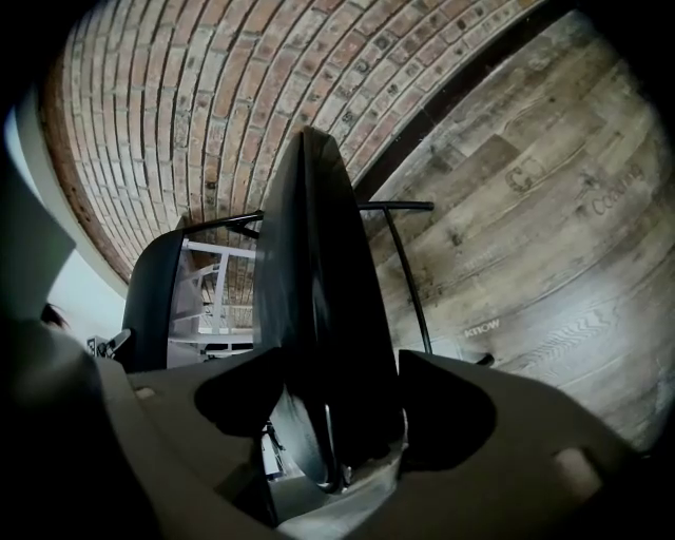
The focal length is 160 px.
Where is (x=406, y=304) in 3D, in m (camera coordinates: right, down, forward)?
(0.203, 0.104, 0.462)

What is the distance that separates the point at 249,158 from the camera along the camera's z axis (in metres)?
0.411

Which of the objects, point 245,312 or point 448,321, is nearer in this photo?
point 448,321

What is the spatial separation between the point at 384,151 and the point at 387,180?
0.393 feet

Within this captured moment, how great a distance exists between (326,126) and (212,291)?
1341 mm

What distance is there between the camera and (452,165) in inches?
14.12

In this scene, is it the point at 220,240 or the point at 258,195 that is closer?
the point at 258,195

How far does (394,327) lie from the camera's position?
19.12 inches

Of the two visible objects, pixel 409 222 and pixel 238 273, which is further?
pixel 238 273

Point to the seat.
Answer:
[316, 315]

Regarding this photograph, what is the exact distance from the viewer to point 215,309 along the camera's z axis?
444 millimetres

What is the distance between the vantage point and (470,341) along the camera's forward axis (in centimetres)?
29.7

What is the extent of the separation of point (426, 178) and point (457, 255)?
26.9cm

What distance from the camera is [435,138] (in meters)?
0.398

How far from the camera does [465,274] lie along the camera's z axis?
0.332 m

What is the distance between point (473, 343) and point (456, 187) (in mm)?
408

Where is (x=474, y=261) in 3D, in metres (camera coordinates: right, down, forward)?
(0.321, -0.022, 0.317)

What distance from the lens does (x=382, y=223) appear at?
58.1 centimetres
